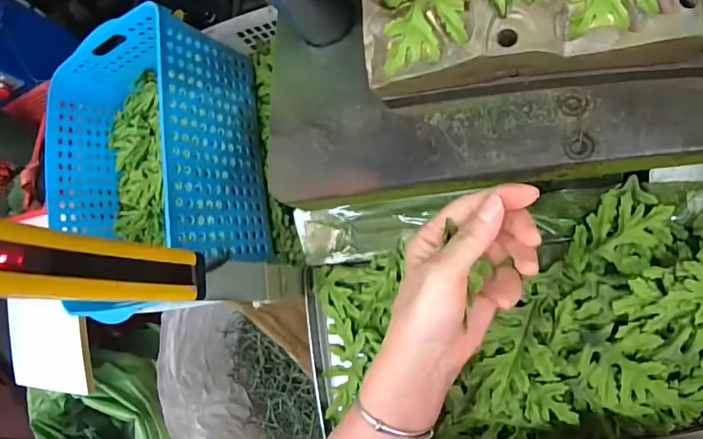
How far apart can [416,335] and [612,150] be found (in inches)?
7.09

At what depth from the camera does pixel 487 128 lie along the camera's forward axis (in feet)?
1.116

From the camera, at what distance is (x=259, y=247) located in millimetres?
661

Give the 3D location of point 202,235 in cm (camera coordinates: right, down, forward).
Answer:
(-17.1, 1.8, 55.6)

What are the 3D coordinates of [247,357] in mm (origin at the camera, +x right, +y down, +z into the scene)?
(-200, 241, 883)

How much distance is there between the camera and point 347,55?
1.269 feet

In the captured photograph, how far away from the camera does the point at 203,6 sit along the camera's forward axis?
1464 mm

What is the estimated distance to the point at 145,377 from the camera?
0.853 meters

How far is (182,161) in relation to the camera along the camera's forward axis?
53.7 centimetres

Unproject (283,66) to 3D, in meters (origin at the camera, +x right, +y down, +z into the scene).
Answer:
(-0.063, -0.124, 0.410)

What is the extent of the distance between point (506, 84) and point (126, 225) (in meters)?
0.609

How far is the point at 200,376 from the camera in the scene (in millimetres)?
821

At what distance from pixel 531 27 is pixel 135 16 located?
19.37 inches

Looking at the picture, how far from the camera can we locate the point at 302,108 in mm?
397

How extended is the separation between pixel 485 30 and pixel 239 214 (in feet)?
1.393

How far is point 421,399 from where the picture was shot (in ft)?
1.038
